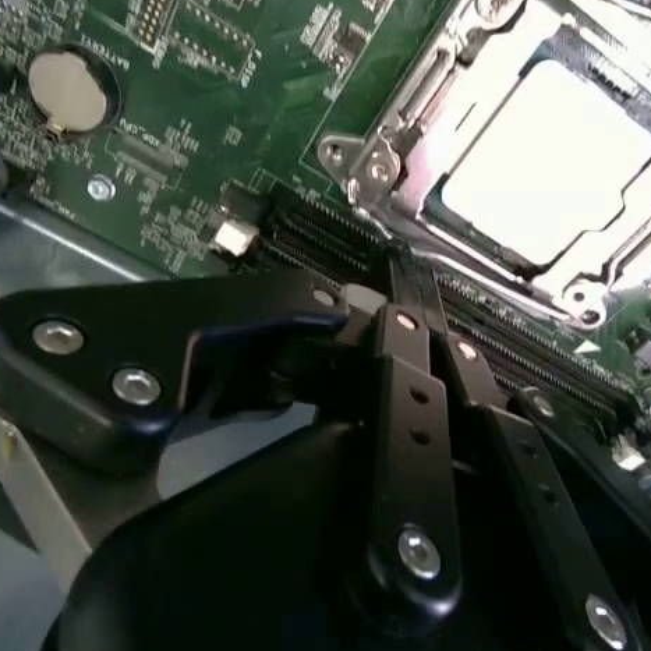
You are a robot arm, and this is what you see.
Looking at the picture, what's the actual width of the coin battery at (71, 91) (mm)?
23 mm.
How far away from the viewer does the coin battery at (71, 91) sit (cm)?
14.1 cm.
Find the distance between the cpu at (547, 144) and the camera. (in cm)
13.8 cm.
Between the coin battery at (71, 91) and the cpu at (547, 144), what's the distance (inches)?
4.8 in.
